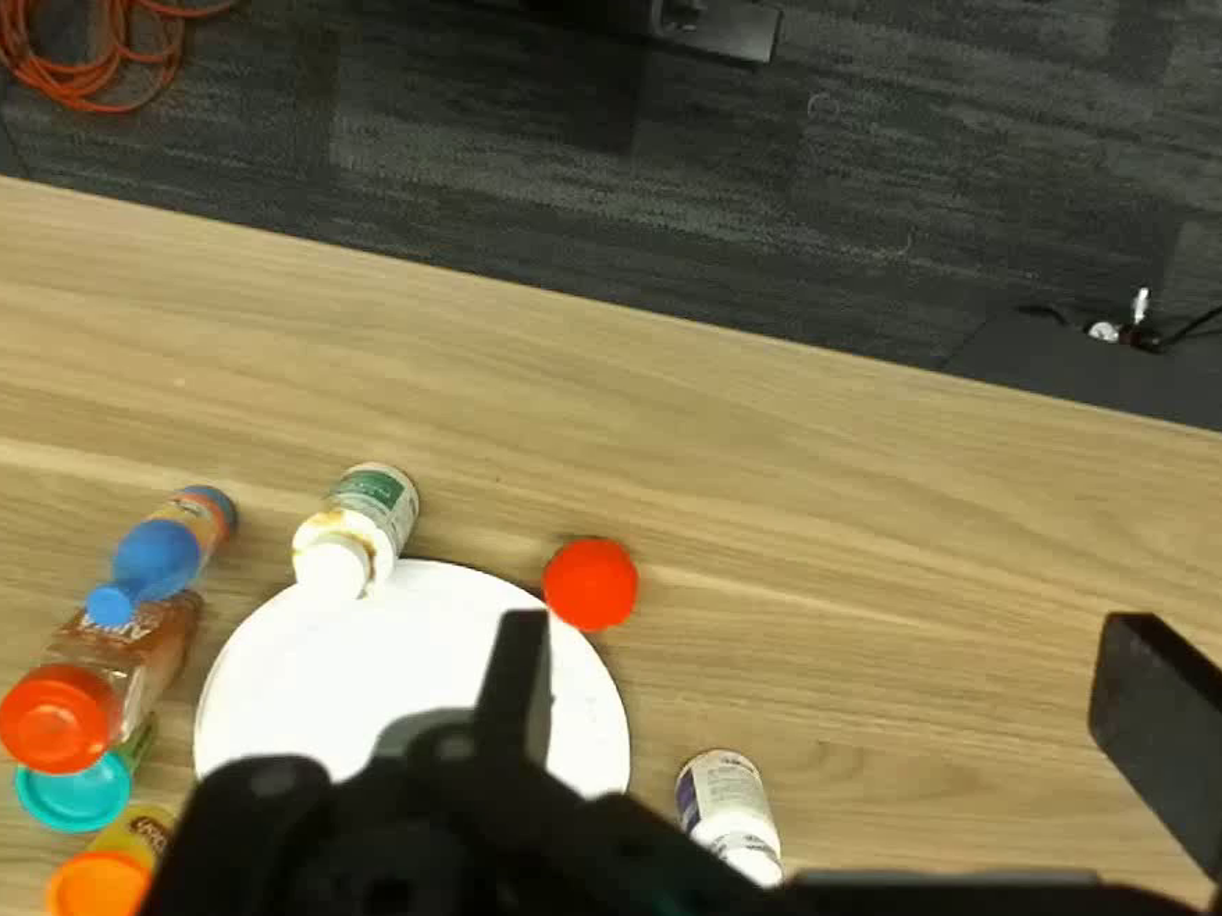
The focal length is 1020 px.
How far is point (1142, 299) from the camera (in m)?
1.384
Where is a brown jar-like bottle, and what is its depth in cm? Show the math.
Position in the image: (77, 704)
Edge pixels: (53, 635), (149, 710)
Size in the image = sqrt((149 - 53)**2 + (710 - 635)**2) = 122 px
True size ~ 5.1 cm
Distance = focal length * true size / size in the image = 1020 * 5.1 / 122 = 42.6 cm
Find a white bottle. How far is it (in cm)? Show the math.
Position in the image: (348, 540)
Edge pixels: (318, 512), (400, 550)
Size in the image = sqrt((400 - 318)**2 + (550 - 512)**2) = 90 px
True size ~ 3.7 cm
Distance = focal length * true size / size in the image = 1020 * 3.7 / 90 = 41.9 cm
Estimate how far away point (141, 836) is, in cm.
52.5
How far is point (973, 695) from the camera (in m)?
0.550
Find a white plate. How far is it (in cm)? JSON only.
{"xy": [330, 669], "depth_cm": 52.1}
